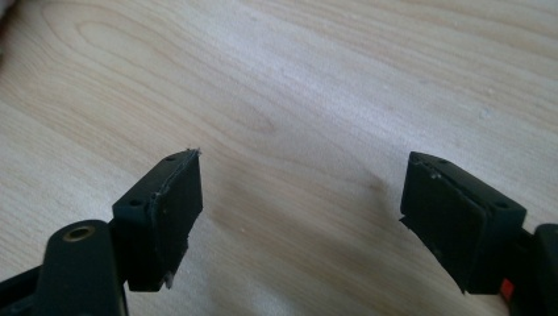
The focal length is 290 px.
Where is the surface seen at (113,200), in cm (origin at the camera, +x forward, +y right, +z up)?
(11.5, -6.6, -1.7)

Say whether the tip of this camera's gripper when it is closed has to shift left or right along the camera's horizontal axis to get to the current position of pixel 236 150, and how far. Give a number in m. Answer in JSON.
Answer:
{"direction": "left", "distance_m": 0.026}

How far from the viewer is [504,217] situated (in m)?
0.063

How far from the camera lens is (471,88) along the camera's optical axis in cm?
11.9

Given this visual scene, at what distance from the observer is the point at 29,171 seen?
0.389 feet

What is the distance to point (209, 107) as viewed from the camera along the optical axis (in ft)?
0.398

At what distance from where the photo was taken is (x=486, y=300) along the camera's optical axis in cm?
9.1

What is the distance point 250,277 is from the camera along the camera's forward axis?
0.108m

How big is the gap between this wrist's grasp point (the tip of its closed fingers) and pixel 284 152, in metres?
0.013

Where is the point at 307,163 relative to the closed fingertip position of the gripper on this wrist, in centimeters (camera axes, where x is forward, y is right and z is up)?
(0.3, 0.3, 0.6)

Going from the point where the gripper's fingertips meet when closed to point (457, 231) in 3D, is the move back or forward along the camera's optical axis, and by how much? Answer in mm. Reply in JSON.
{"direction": "back", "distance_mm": 40}

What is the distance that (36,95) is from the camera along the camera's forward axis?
0.125 meters

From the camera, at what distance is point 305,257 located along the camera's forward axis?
0.108 metres

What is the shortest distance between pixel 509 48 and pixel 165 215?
15.0 centimetres

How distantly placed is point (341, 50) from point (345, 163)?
0.050 meters

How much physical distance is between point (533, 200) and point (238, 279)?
0.384 feet

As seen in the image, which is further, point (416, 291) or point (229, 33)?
point (229, 33)

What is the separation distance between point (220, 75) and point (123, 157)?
5.3 centimetres

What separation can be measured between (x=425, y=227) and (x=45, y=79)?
6.43 inches

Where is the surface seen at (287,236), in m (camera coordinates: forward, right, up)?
(0.110, 0.004, -0.030)

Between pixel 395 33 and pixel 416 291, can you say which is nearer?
pixel 416 291

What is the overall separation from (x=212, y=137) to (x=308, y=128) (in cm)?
4.0

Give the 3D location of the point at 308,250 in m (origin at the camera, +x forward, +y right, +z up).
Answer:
(0.109, 0.012, -0.035)

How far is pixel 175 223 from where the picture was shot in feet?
0.251
